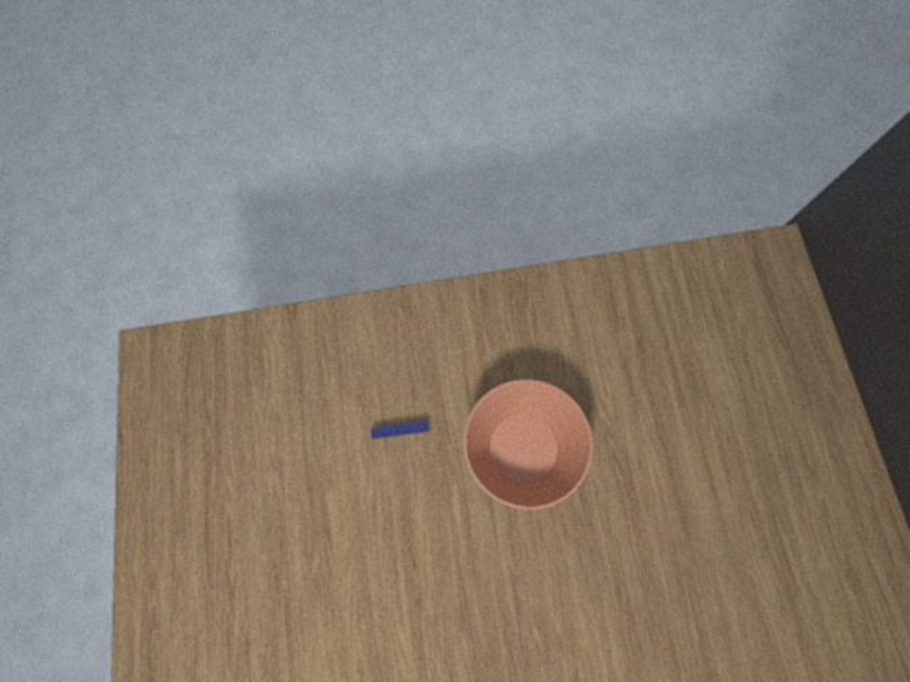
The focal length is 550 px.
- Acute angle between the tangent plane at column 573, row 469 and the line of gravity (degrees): 23
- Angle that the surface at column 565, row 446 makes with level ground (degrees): 63
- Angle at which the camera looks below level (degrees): 74
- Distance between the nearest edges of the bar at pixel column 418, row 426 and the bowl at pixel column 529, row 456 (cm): 6.3
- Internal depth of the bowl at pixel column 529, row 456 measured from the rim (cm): 6.2
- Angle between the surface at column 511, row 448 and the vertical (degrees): 90
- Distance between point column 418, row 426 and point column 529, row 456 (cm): 13.9
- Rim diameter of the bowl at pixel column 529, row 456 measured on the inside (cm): 13.6
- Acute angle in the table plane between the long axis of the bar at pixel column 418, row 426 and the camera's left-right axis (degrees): 7
